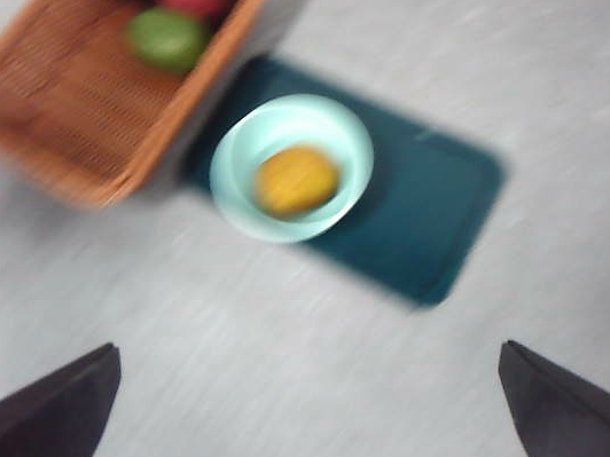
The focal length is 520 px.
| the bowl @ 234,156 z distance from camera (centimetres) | 43 |
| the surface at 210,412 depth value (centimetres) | 42 |
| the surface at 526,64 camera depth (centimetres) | 49 |
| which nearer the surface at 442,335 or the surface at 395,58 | surface at 442,335 |
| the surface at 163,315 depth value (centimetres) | 45 |
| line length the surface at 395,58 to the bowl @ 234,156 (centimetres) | 19 |
